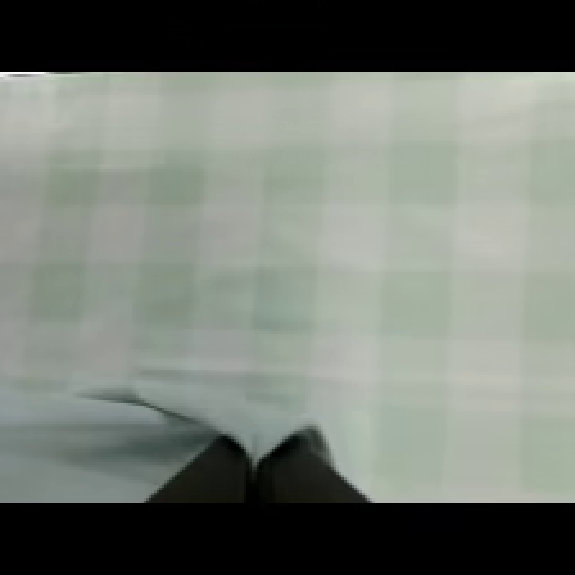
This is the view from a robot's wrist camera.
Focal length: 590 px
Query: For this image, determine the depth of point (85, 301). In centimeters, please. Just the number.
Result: 39.4
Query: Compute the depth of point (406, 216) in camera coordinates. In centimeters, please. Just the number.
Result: 35.1
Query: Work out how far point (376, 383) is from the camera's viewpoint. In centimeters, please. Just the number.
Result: 34.3
